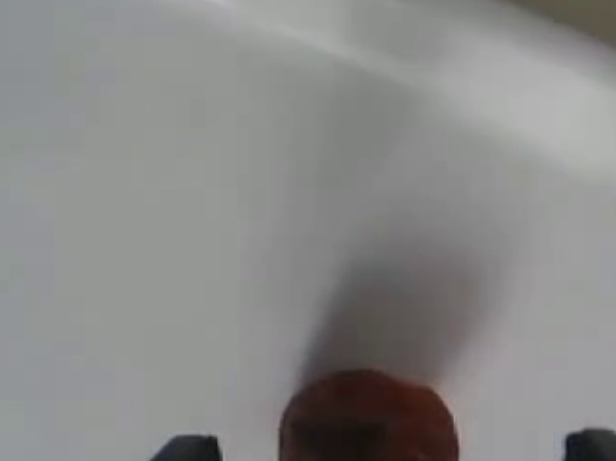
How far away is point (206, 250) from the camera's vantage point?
5.73 inches

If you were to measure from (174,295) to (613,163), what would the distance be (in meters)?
0.08

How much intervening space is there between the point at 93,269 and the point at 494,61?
0.227 feet

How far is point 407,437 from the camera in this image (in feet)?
0.44

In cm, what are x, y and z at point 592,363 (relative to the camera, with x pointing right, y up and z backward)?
(5.0, -2.4, -16.1)

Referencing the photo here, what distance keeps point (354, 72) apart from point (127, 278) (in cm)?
4.7

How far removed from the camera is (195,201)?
14.4 cm

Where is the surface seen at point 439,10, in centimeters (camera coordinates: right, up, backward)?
(2.0, 3.3, -14.0)

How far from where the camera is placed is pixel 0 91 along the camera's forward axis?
13.7 cm

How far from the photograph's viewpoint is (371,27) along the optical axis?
5.58 inches

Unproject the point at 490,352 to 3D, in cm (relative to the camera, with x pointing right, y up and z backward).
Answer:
(3.1, -2.1, -15.7)

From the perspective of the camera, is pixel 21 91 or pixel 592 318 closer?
pixel 21 91

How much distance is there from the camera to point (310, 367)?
0.15 meters

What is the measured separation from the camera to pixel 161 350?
0.15 meters

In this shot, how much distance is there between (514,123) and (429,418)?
0.05m

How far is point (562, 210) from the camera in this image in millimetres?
155

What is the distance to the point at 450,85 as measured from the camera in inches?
5.79
